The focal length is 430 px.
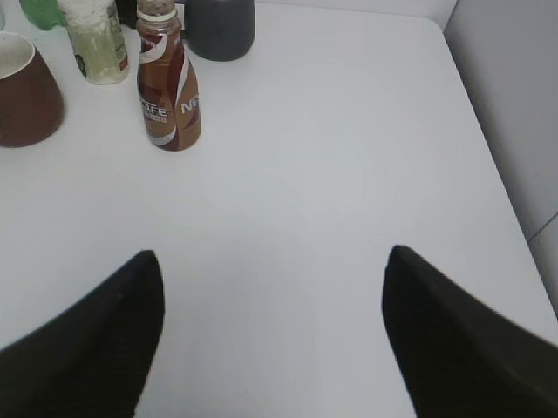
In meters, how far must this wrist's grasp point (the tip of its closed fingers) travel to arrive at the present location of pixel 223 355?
0.232

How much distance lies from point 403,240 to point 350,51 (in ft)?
0.957

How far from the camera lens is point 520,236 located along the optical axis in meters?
0.420

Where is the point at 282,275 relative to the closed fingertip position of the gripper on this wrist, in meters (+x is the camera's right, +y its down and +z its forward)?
(0.002, 0.046, 0.248)

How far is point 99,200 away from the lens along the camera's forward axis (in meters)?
0.398

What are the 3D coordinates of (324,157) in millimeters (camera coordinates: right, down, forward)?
(47, -38, 456)

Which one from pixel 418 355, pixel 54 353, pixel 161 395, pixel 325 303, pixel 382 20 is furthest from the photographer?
pixel 382 20

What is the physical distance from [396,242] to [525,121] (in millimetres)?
209

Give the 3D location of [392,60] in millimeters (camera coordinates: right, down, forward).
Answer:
(149, -176, 571)

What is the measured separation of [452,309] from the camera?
8.6 centimetres

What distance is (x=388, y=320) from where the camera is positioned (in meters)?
0.118

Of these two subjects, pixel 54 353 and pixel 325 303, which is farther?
pixel 325 303

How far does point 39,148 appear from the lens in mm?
428

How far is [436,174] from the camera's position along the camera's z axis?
0.456 m

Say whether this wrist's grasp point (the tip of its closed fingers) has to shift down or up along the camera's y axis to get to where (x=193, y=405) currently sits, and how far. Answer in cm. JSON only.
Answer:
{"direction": "down", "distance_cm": 12.5}

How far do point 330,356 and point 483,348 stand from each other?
0.916ft

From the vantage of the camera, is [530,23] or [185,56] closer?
[185,56]

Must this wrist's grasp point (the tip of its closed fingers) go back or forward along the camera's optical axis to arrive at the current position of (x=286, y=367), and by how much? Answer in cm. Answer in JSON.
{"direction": "forward", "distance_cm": 20.5}

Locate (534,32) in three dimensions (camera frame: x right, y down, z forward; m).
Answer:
(0.271, -0.171, 0.459)

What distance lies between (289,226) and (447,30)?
454 millimetres

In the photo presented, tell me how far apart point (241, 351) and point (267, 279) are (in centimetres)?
6.2

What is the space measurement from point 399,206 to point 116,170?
0.281m

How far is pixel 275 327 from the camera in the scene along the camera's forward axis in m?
0.342

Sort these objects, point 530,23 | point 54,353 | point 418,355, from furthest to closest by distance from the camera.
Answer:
point 530,23
point 418,355
point 54,353

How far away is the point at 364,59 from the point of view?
567 millimetres

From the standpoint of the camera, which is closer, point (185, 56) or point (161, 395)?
point (161, 395)

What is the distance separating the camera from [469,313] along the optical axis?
0.085m
